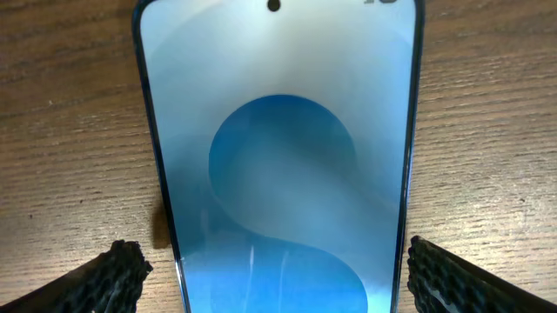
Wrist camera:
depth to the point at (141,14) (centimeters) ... 8.0
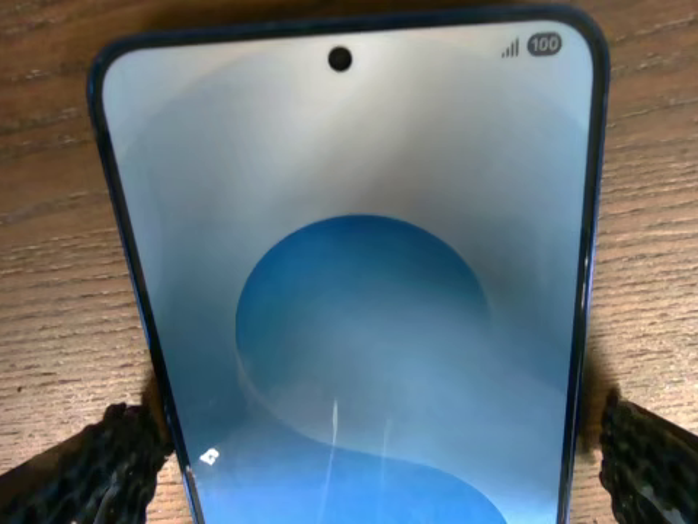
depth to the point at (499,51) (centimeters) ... 6.8
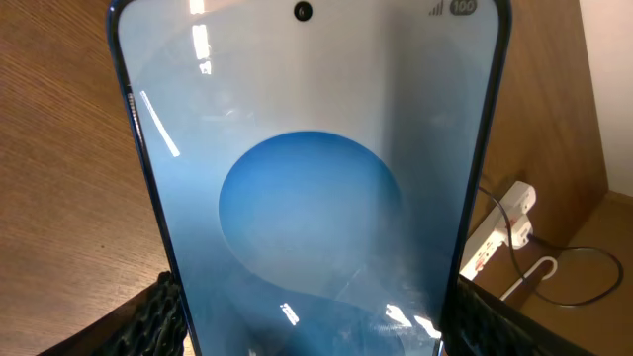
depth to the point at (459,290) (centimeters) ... 8.3
